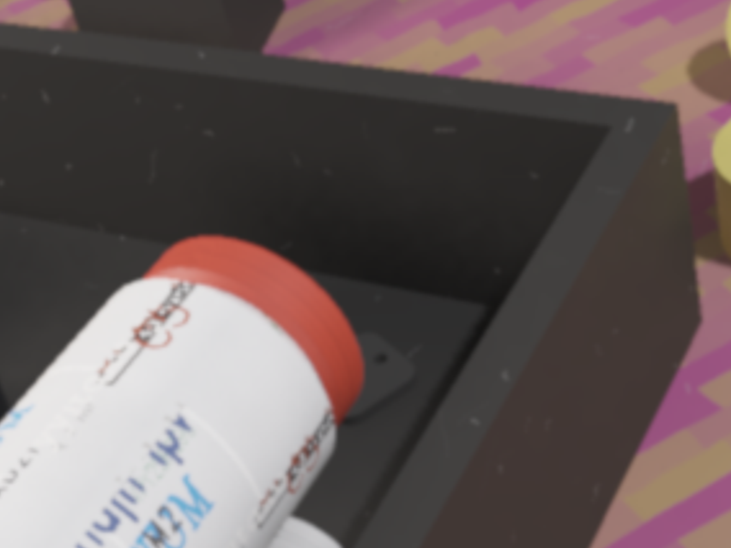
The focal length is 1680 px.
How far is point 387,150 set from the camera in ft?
1.510

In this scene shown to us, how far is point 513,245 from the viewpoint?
0.462 meters

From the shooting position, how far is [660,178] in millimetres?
416

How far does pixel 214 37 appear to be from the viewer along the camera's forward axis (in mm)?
596

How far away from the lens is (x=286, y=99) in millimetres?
465

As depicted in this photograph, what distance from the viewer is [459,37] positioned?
1.968 ft

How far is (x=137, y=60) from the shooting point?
1.600 feet

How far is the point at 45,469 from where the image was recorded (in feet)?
1.057
